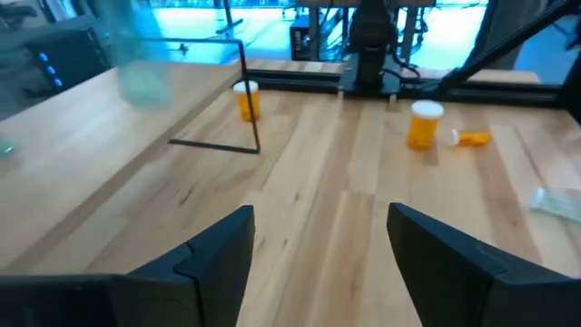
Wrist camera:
<question>i need the depth for the spot at (218, 145)
Answer in a sentence.</question>
<answer>The picture puts the spot at (218, 145) at a depth of 50.9 centimeters.</answer>
<question>Which object has the greater depth, the spot at (332, 273) or the spot at (457, 74)? Answer in a sentence.</question>
<answer>Of the spot at (332, 273) and the spot at (457, 74), the one farther from the camera is the spot at (457, 74).</answer>
<question>What is the true 3D distance from the spot at (457, 74) to the spot at (332, 273)? Answer in a sentence.</question>
<answer>distance from the spot at (457, 74) to the spot at (332, 273) is roughly 46.0 centimeters</answer>
<question>Does the spot at (531, 34) appear deeper in the image than the spot at (564, 170)? (Y/N)</question>
<answer>Y.</answer>
<question>Give an estimate of the distance between the spot at (218, 145) and the spot at (39, 134). Answer in a sentence.</question>
<answer>The spot at (218, 145) and the spot at (39, 134) are 25.4 centimeters apart.</answer>
